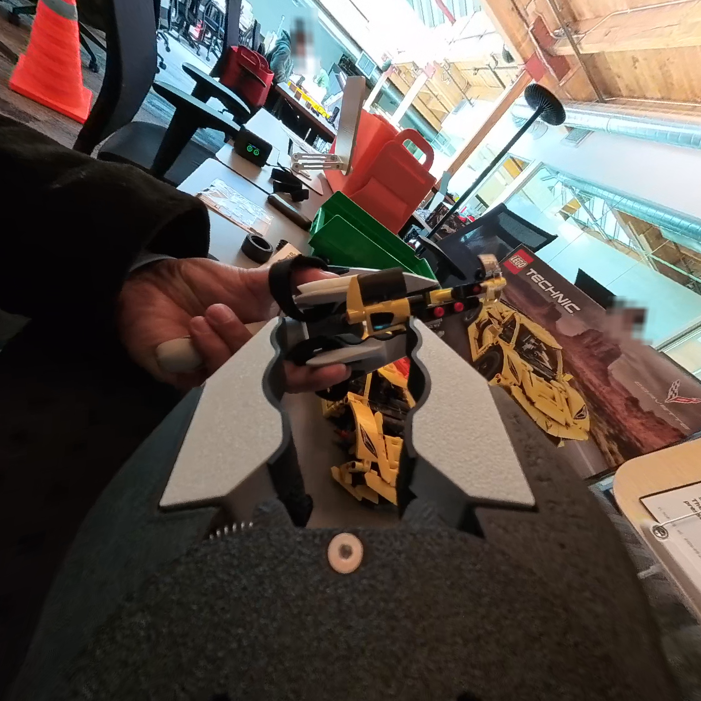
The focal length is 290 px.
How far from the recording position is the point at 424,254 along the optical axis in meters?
1.509

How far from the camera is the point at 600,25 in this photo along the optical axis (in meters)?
3.486

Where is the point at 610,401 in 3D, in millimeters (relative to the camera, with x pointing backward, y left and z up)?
(-409, -362, -71)

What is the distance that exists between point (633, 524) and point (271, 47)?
4.998 meters

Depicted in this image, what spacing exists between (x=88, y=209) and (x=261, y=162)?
2.379ft

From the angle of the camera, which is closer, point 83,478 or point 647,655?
point 647,655

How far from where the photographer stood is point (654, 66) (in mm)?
3513

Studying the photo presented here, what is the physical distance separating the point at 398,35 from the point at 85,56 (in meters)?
4.846

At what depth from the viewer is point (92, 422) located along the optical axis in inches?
6.48

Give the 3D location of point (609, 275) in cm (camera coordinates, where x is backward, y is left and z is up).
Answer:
(-371.7, -327.4, 94.8)

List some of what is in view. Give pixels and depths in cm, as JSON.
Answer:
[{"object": "worktop", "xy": [227, 242], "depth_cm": 42.6}, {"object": "part-built yellow car", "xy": [373, 440], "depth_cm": 26.6}]

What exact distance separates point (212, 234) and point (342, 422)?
32.1 cm

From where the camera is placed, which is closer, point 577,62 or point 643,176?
point 643,176

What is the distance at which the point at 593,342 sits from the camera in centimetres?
44.2

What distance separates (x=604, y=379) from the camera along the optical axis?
42.0cm

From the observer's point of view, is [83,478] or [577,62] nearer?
[83,478]

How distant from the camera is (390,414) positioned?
31.6 centimetres
